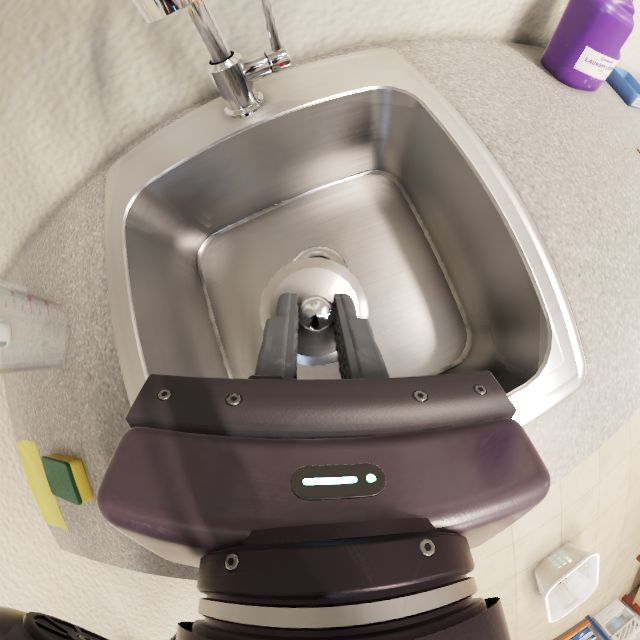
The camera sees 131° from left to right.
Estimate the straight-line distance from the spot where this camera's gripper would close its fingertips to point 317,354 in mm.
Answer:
29

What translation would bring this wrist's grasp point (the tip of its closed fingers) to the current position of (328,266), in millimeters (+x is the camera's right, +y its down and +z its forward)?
(8, -25, 4)

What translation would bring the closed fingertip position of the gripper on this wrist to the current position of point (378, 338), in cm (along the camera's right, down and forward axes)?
(8.7, 3.3, 23.1)

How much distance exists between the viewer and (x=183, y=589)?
1.863ft

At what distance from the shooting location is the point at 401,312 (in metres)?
0.394

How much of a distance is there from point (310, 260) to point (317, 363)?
0.208ft

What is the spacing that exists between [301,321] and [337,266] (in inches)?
1.72

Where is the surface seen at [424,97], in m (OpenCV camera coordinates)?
(0.126, -0.269, 0.247)

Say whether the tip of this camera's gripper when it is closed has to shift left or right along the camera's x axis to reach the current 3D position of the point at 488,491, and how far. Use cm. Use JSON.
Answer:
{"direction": "right", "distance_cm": 3.9}

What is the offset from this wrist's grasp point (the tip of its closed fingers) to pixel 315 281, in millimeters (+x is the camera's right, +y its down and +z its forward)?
(0, -16, 3)

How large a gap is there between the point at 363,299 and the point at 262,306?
0.204 ft

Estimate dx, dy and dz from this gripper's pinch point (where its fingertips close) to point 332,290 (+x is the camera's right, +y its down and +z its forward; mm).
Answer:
(10, -11, 4)

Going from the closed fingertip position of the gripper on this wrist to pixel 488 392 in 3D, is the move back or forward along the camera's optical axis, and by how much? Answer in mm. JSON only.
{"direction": "back", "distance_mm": 92}

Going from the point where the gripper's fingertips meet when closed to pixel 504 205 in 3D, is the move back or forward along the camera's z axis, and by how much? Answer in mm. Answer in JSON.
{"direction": "forward", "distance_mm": 59}

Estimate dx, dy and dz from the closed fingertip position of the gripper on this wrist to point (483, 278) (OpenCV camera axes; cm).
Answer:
(20.3, -4.4, 13.6)

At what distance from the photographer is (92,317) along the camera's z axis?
274 mm

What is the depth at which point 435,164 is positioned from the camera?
0.294 m

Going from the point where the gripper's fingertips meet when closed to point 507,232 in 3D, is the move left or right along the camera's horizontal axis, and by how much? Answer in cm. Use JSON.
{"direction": "right", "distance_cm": 18.8}

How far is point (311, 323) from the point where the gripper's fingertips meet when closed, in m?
0.017

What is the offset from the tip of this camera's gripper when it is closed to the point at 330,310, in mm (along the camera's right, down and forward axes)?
(9, 2, -14)
